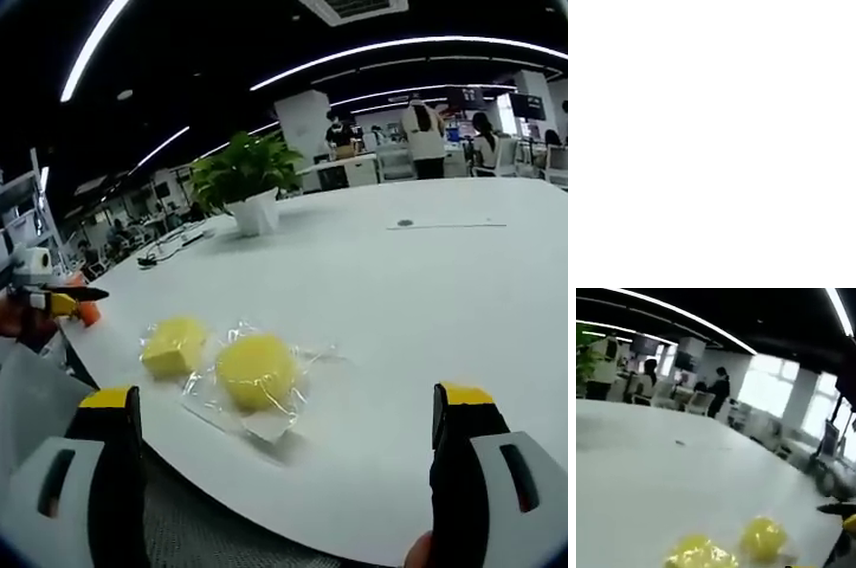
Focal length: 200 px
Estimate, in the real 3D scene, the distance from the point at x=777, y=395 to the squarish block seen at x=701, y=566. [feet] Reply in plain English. Straight line: 17.8 ft.
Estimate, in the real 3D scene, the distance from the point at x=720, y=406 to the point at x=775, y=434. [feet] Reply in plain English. Straight line: 5.8 ft.
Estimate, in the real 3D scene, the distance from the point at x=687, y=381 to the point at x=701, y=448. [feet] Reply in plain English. Straight line: 11.4 ft.
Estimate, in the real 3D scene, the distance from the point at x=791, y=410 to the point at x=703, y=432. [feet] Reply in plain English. Straight line: 14.5 ft.
